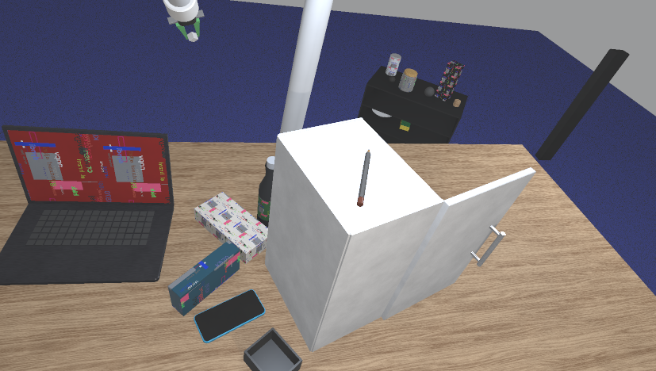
What's the depth of the pencil at (363, 179) in this frame (inches)? Answer: It's 24.8 inches away.
What's the depth to the phone at (228, 315) (inches)? Answer: Estimated at 33.5 inches.
Tell me: the laptop at (87, 207) or the tray at (272, 356), which is nearer the camera? Answer: I'd say the tray.
